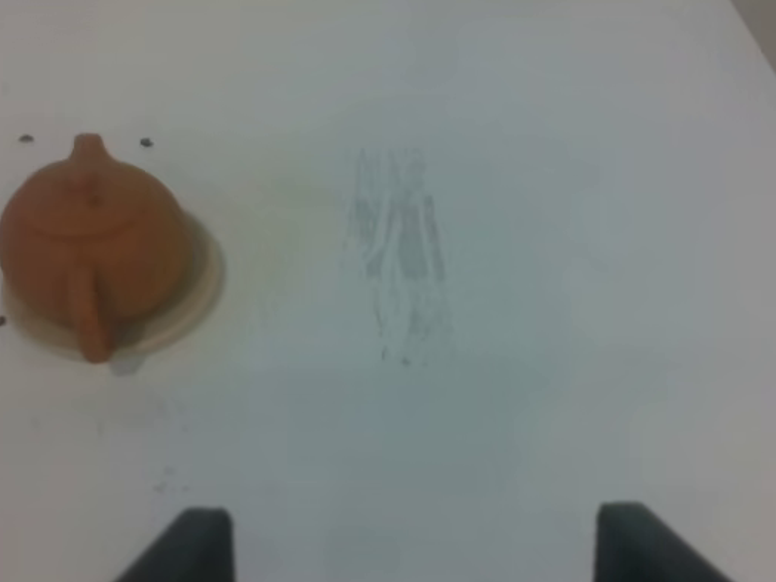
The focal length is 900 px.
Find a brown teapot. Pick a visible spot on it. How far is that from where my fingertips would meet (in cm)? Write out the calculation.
Where the fingertips would meet: pixel (404, 540), depth ≈ 12.0 cm
Brown teapot: pixel (94, 246), depth ≈ 41.2 cm
Forward = object depth − fingertip depth = 41.2 − 12.0 = 29.2 cm
Right of the fingertips ≈ -13.5 cm
Down from the fingertips ≈ -6.2 cm
Total distance = √(forward² + right² + down²) = √(29.2² + (-13.5)² + (-6.2)²) = 32.8 cm
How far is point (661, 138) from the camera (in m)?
0.555
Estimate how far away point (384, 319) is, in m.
0.463
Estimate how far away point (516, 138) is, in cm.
55.3
